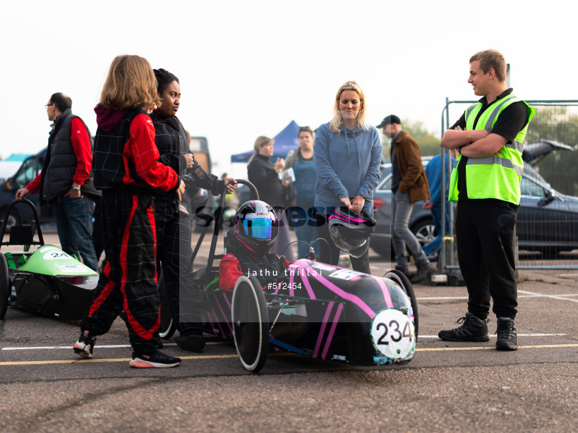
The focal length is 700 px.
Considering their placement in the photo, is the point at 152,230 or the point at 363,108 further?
the point at 363,108

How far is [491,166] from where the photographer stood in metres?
4.69

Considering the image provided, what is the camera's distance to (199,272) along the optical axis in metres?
4.72

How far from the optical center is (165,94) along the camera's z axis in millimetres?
4429

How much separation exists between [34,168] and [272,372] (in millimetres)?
15318

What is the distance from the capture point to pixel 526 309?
6.32 metres

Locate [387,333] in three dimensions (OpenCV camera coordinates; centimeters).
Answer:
(49, 59, 347)

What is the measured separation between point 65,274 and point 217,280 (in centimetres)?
162

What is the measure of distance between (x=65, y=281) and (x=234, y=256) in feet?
5.66

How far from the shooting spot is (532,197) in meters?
8.66

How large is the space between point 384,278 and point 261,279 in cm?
80

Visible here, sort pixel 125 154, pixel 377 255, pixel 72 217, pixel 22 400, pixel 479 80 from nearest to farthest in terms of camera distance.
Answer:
1. pixel 22 400
2. pixel 125 154
3. pixel 479 80
4. pixel 72 217
5. pixel 377 255

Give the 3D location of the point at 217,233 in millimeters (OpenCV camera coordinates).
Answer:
(-486, 117, 4697)

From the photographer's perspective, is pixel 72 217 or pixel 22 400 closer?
pixel 22 400

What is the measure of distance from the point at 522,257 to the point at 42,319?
7382mm

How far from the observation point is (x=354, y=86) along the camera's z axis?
5104 mm

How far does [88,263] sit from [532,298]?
14.4ft

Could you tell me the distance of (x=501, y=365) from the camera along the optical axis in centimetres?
408

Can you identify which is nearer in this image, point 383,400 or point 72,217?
point 383,400

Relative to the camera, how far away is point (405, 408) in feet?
10.4

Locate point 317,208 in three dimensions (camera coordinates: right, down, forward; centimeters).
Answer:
(21, -6, 518)

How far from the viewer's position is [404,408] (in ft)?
10.4

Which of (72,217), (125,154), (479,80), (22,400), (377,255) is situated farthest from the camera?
(377,255)
